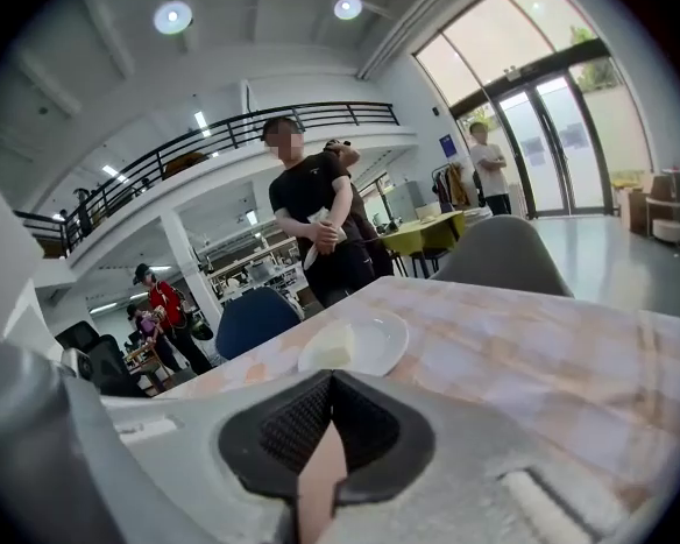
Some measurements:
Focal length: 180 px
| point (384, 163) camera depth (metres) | 4.35 |
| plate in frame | yes |
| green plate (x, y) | no green plate in this image |
